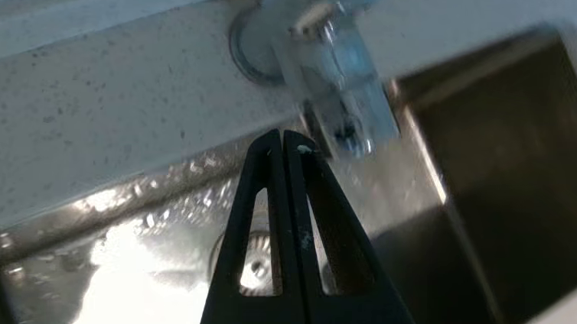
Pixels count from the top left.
Distance, the spot at pixel (462, 204) to the spot at pixel (73, 164), in inches?
Answer:
18 inches.
Is the spot at pixel (451, 299) in front of the spot at pixel (49, 306), as seen from the camera? Yes or no?
Answer:
No.
Which is closer to the camera if you compare the spot at pixel (73, 164) and the spot at pixel (421, 231)?
Answer:
The spot at pixel (73, 164).
Could you estimate how far the spot at pixel (493, 237) is from the camera, in inches?
Answer:
22 inches.
Where along the depth axis is the spot at pixel (462, 204), counting from the camera, in inches?
Answer:
23 inches.
